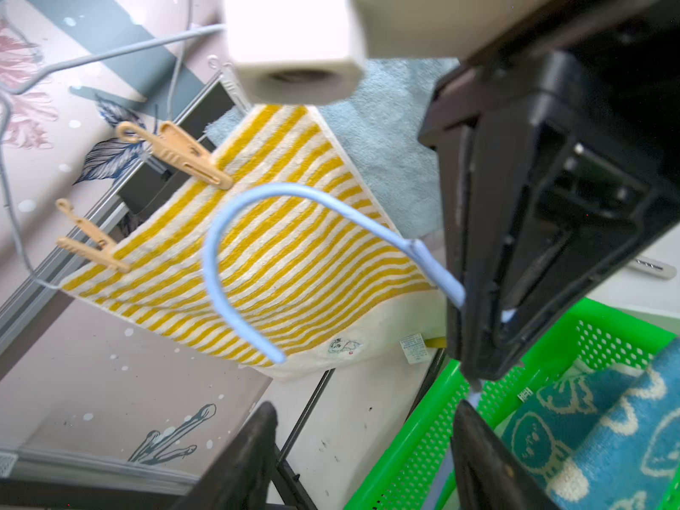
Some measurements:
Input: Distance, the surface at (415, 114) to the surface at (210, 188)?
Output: 11 inches.
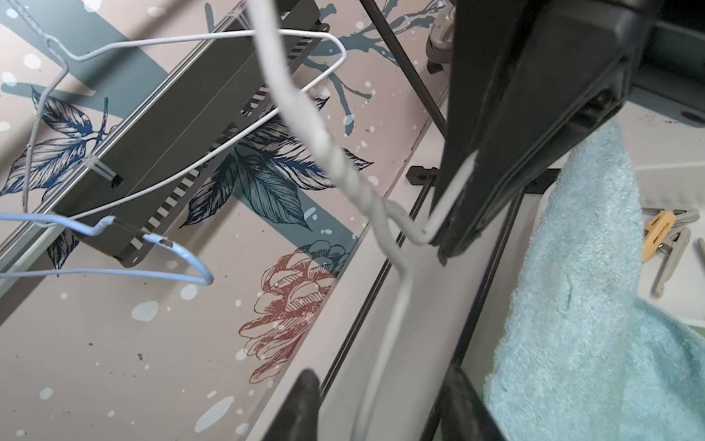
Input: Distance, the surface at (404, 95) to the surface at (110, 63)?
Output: 22 inches.
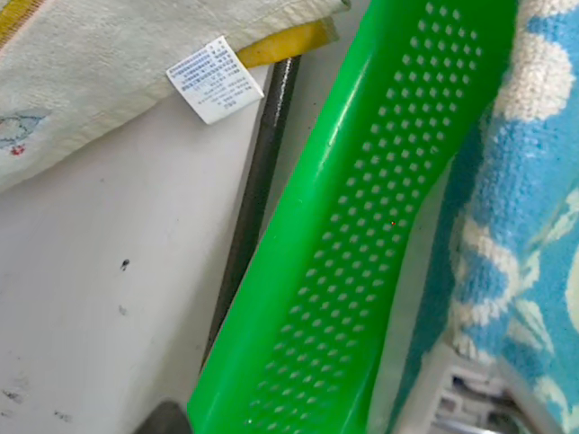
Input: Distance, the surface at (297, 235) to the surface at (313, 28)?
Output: 5 inches.
